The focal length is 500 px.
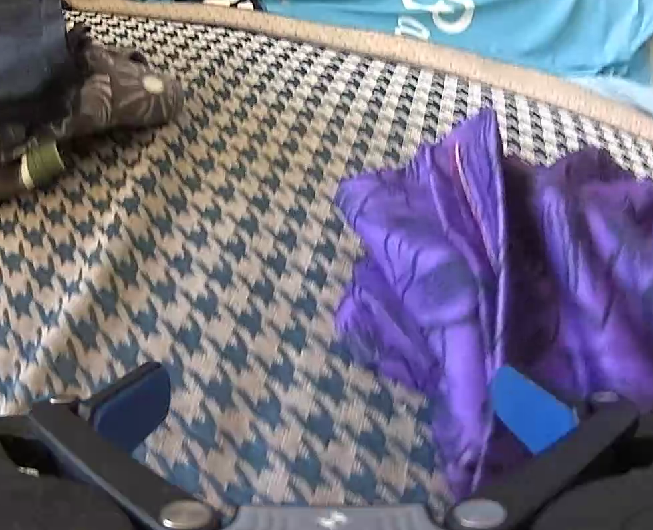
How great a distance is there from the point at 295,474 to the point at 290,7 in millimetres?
462

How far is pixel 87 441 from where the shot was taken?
78 mm

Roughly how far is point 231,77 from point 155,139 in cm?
11.6

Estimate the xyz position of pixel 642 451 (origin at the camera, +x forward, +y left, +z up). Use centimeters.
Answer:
(8.0, -6.3, -3.8)

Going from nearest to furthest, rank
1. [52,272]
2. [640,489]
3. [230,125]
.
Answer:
[640,489] → [52,272] → [230,125]

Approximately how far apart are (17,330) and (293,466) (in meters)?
0.155

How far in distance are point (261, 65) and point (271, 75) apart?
0.064 feet

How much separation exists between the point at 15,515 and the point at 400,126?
1.269ft

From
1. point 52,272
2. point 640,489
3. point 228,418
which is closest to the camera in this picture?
point 640,489

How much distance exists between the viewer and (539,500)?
0.064 meters

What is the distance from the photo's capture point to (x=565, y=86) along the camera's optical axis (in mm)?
463

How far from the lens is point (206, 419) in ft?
0.698

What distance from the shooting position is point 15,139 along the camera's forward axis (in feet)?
0.887

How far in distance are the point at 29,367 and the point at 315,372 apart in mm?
141

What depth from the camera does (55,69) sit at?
0.839 ft

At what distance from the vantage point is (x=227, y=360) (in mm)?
236

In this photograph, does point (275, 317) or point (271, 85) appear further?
point (271, 85)

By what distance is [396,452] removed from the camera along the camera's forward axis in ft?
0.702

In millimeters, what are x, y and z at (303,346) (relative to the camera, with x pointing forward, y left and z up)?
(249, 12, -41)

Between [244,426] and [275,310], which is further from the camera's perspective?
[275,310]

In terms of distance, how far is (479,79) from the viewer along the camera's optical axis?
0.469 meters

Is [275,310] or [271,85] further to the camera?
[271,85]

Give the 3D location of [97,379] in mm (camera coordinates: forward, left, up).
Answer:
(214, 108, -55)
